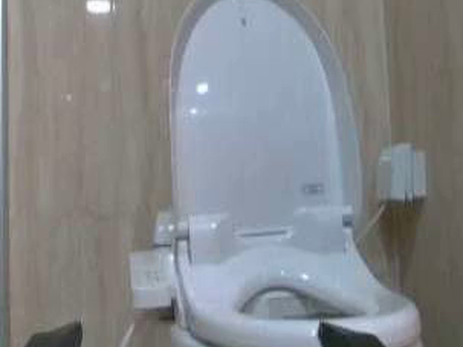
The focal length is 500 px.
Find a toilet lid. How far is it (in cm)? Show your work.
Position in the image: (265, 133)
Edge pixels: (171, 108), (350, 100)
Size in pixels = √((350 - 171)² + (108 - 100)²) = 179 px
Actual size ≈ 38.6 cm
Depth = focal length × actual size / size in pixels = 500 × 38.6 / 179 = 107.8 cm
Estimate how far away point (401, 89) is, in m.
1.35
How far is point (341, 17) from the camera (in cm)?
142.2
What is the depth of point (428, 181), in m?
1.24
